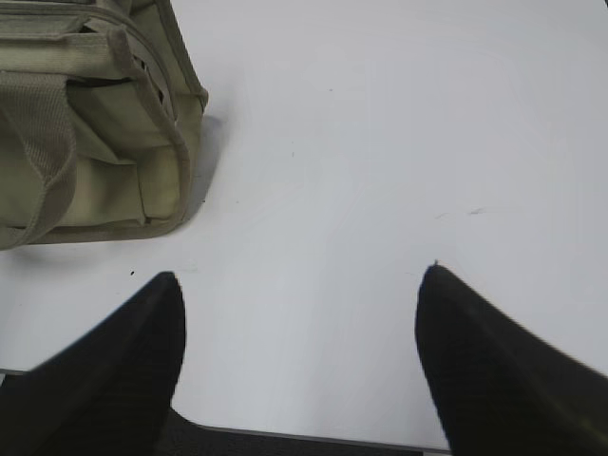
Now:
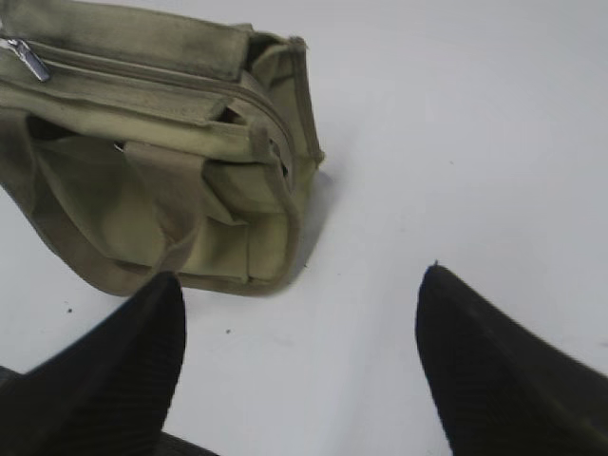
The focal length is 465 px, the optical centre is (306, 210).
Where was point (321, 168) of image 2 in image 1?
[208, 111]
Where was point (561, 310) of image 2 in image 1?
[437, 200]
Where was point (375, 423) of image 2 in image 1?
[286, 325]
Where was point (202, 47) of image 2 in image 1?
out of view
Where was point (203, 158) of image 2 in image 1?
[65, 76]
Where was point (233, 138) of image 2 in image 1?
[92, 48]
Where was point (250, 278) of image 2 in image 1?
[147, 219]
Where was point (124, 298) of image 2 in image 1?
[16, 264]
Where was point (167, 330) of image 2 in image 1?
on the gripper
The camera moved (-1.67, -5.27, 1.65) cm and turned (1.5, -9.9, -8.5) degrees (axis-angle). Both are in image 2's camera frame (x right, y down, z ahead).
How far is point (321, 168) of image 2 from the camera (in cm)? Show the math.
Match in image 1: (208, 111)
Lens distortion: small
Corrected for the turn = (208, 111) rotated by (-1.5, 9.9, 8.5) degrees = (304, 118)
Disparity in y = 118 - 168 = -50 px
Pixels from centre = 118 - 210 = -92 px
Depth = (focal length * move down - pixels from centre * move ahead) / disparity = (465 * (-5.27) - (-92) * 1.65) / (-50) = (-2450.55 - (-151.8)) / (-50) = -2298.75 / (-50) = 46.0 cm
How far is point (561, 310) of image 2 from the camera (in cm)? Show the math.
Match in image 1: (437, 200)
Lens distortion: small
Corrected for the turn = (437, 200) rotated by (-1.5, 9.9, 8.5) degrees = (528, 239)
Disparity in y = 239 - 310 = -71 px
Pixels from centre = 239 - 210 = 29 px
Depth = (focal length * move down - pixels from centre * move ahead) / disparity = (465 * (-5.27) - 29 * 1.65) / (-71) = (-2450.55 - 47.85) / (-71) = -2498.4 / (-71) = 35.2 cm
